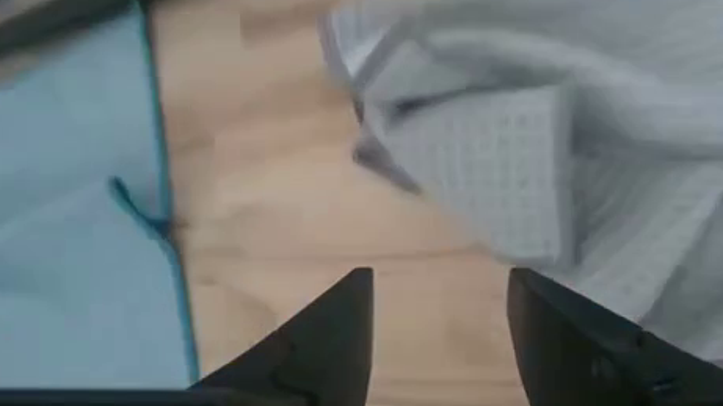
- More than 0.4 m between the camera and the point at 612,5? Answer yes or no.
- no
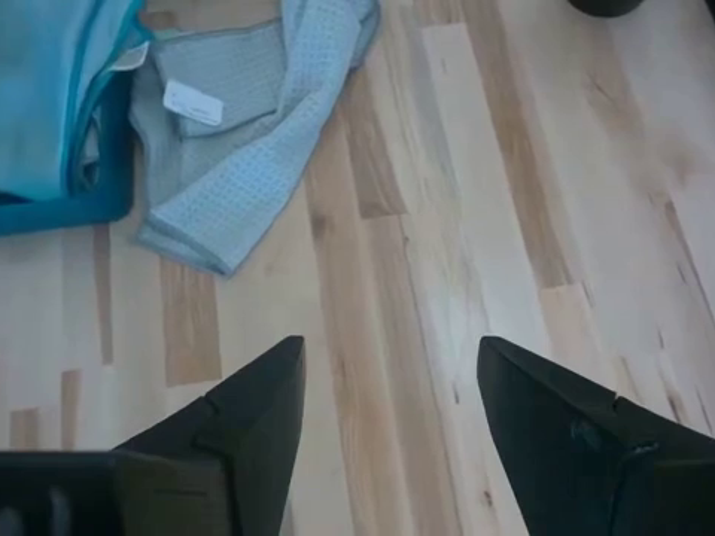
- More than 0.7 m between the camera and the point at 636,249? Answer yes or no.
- no
